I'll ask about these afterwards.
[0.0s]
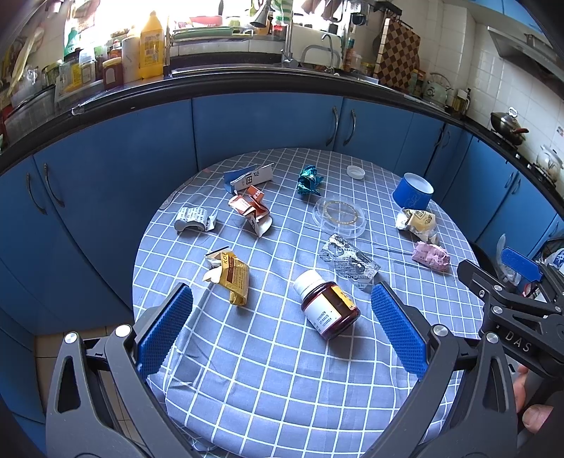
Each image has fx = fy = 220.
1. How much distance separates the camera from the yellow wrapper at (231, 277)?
Estimated at 8.0 in.
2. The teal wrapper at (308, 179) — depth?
Its depth is about 13.9 in.
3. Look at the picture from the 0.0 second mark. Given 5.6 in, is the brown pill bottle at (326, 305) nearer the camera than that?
no
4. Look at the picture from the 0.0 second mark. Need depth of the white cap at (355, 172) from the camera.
I'd say 17.4 in.
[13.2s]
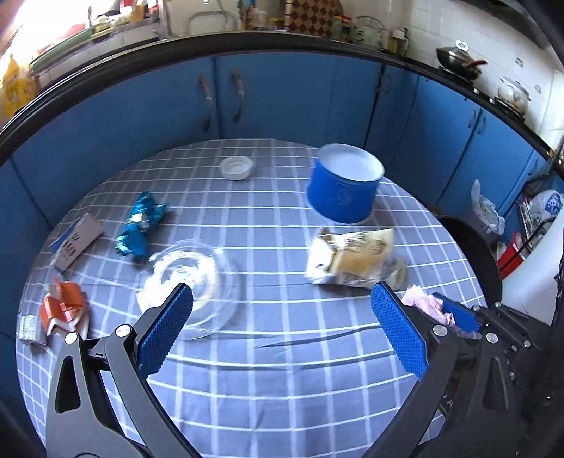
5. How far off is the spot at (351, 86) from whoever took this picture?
About 22.9 in from the camera.
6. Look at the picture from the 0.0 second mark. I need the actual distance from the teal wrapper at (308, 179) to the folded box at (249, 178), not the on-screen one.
Best guess: 3.9 in.
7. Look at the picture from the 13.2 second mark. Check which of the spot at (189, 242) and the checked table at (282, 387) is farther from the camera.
The spot at (189, 242) is the farther one.
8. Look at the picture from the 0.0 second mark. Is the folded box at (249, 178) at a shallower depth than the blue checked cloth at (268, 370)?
no
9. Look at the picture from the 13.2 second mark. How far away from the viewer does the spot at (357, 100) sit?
Roughly 26.0 in.
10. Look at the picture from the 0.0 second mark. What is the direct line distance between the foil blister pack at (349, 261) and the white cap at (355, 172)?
roughly 10.2 in
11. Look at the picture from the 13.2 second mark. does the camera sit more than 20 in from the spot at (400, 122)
yes
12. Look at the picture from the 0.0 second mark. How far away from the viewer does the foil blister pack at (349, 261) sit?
About 9.9 in.
